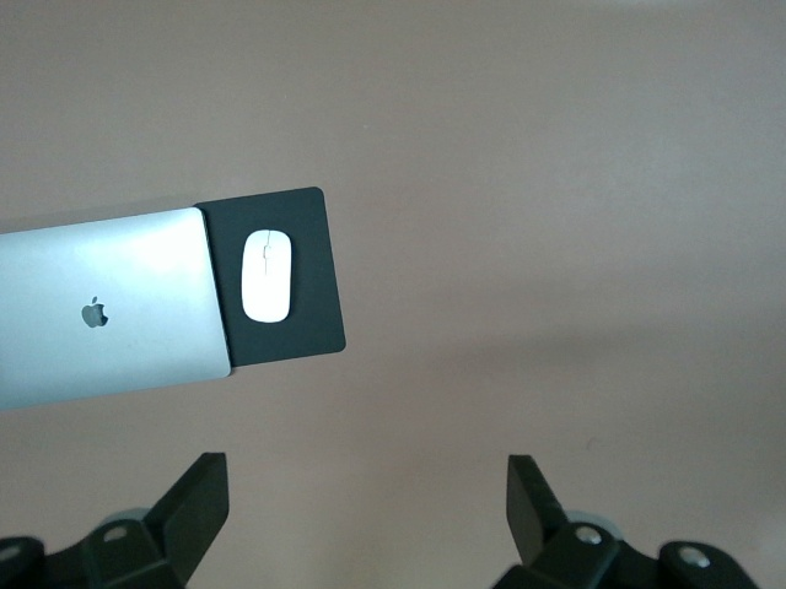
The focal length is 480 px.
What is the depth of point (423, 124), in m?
0.582
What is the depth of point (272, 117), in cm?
57.2
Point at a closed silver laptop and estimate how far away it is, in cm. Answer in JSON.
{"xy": [112, 307], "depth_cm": 57.5}
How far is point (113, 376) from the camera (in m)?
0.585
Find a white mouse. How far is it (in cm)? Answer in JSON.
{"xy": [267, 276], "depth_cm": 57.2}
